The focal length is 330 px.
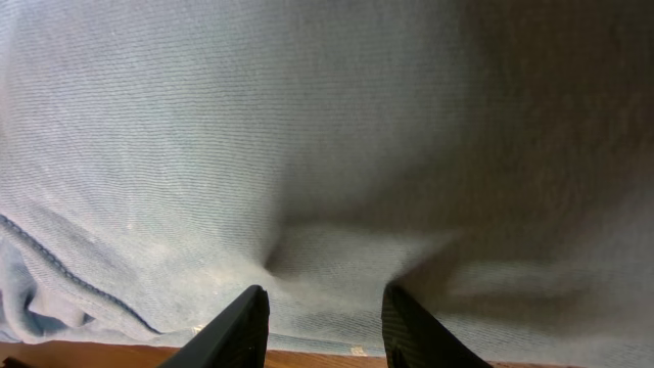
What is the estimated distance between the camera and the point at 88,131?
0.089 m

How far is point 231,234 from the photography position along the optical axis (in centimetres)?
9.1

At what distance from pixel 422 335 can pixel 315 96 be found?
53mm

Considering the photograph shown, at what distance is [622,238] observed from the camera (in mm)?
71

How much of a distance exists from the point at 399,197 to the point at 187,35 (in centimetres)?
5.9

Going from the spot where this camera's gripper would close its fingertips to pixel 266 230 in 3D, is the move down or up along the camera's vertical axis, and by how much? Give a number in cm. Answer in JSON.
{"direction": "up", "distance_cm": 2.2}

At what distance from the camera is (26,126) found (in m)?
0.094

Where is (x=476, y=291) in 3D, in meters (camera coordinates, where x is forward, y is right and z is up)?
(0.093, 0.043, -0.031)

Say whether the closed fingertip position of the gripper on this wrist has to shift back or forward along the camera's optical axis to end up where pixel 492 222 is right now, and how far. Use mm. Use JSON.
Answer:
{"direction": "back", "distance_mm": 17}

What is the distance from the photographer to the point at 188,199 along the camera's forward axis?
0.089 metres

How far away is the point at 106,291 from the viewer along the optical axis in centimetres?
13.0

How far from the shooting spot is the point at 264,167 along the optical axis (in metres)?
0.080

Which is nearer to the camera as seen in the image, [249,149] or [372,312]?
[249,149]

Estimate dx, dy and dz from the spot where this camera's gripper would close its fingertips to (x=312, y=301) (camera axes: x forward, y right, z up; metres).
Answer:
(0.012, -0.004, -0.003)

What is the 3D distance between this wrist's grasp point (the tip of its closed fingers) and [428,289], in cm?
3.1

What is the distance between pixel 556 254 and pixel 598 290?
0.59 inches

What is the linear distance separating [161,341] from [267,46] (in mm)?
149

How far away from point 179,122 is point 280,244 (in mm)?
41

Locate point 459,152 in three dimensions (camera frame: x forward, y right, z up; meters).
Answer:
(0.071, 0.029, 0.006)

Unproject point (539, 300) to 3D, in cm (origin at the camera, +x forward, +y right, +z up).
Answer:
(8.8, 5.7, -3.1)

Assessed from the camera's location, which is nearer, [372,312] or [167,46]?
[167,46]

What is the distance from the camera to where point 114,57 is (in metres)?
0.078

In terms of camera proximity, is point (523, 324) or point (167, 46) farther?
point (523, 324)

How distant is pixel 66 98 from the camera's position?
0.287 feet

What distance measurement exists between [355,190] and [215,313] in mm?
83
